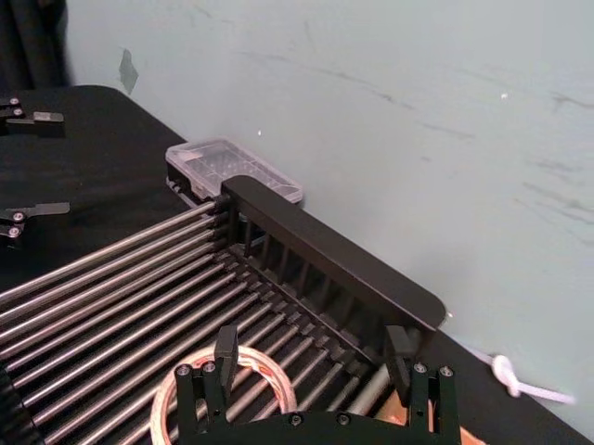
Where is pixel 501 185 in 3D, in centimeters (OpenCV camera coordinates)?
(15.3, -3.2, 27.5)

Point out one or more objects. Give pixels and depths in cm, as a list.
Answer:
- white tape [276, 375]: 26.0 cm

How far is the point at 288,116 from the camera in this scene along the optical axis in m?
0.405

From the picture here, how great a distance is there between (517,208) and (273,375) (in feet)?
0.719

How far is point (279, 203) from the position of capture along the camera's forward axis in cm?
31.8

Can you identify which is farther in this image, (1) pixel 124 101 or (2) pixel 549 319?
(1) pixel 124 101

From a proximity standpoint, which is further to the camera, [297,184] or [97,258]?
[297,184]

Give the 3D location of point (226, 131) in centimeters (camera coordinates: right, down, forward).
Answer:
(-9.8, -13.1, 49.4)

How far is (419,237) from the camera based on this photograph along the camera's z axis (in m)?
0.343

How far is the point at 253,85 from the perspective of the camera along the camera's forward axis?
0.427 meters

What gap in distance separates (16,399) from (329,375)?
21.0cm

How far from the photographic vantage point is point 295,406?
0.806 ft

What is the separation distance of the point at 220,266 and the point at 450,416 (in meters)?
0.252

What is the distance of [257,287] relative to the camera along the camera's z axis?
33.6cm

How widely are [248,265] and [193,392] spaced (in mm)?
206

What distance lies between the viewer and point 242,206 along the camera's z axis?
323mm

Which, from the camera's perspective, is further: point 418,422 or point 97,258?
point 97,258

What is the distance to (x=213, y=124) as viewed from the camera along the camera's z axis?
0.511m
